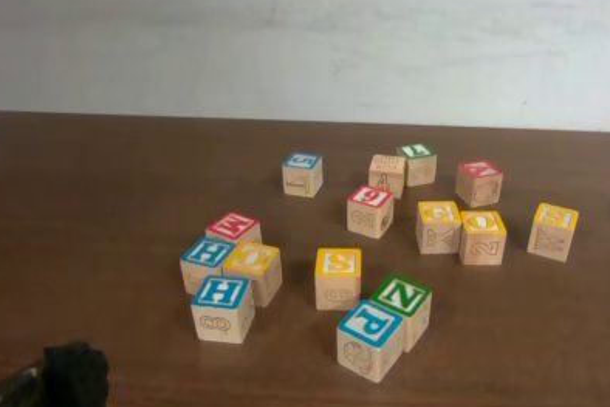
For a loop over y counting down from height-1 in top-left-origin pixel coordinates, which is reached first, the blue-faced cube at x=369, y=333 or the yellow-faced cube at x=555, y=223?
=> the blue-faced cube
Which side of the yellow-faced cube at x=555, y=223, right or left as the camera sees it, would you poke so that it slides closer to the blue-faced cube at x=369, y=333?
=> right
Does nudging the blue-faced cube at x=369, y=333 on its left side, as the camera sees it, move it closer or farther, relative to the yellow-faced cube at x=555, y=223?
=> closer
